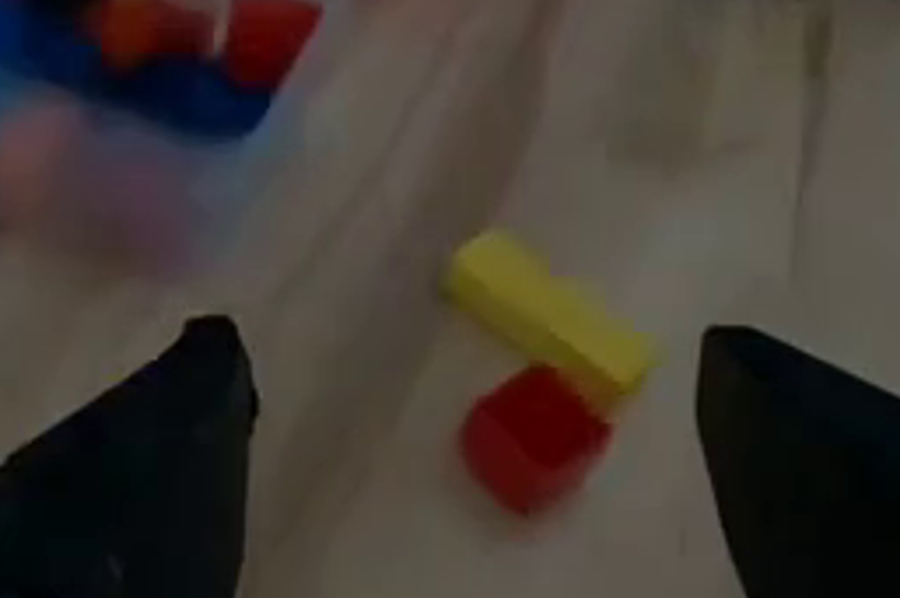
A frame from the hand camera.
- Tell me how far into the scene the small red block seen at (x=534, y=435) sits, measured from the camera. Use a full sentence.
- From where the picture was taken, the small red block seen at (x=534, y=435) is about 32.5 centimetres away.
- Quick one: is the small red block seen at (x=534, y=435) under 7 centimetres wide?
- Yes.
